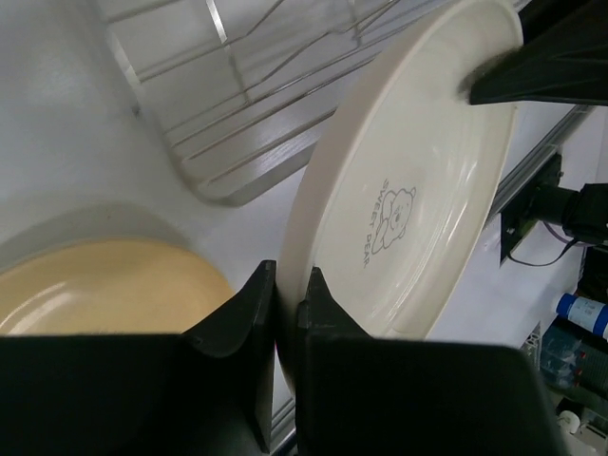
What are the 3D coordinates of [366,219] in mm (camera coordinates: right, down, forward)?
(28, -5, 170)

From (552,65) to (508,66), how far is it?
0.017m

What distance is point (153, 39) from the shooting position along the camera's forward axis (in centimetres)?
22.6

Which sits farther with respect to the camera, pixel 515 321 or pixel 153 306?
pixel 515 321

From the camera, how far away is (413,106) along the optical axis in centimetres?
16.2

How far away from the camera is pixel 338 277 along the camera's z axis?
169mm

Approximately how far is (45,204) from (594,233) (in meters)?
0.665

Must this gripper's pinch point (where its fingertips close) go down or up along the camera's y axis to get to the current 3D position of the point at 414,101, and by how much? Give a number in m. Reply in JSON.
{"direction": "up", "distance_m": 0.073}

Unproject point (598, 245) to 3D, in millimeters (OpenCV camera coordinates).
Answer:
(467, 22, 584)

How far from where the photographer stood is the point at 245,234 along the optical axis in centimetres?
31.5

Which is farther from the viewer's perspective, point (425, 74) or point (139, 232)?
point (139, 232)

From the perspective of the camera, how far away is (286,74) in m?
0.290

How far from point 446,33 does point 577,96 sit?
0.085 metres

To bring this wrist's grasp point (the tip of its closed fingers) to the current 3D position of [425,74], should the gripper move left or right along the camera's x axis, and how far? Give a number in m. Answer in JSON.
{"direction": "right", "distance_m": 0.056}

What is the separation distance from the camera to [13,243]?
215mm

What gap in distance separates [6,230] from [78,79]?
9.6 centimetres

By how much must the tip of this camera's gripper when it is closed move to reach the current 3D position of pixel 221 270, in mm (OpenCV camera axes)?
(-63, 16, 163)

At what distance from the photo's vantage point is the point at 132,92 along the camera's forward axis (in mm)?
229

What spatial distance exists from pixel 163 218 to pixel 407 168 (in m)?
0.174

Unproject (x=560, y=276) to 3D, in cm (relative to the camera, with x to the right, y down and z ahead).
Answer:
(65.4, 11.5, 94.0)

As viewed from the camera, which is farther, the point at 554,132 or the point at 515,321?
the point at 515,321

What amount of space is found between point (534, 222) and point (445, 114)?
59.9cm

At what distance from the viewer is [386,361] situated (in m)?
0.032

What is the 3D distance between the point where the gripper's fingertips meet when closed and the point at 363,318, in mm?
72

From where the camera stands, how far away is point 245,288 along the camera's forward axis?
115 mm

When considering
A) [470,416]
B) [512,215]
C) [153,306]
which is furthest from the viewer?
[512,215]

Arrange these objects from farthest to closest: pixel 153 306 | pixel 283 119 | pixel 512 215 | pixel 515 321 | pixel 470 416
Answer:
pixel 515 321, pixel 512 215, pixel 283 119, pixel 153 306, pixel 470 416
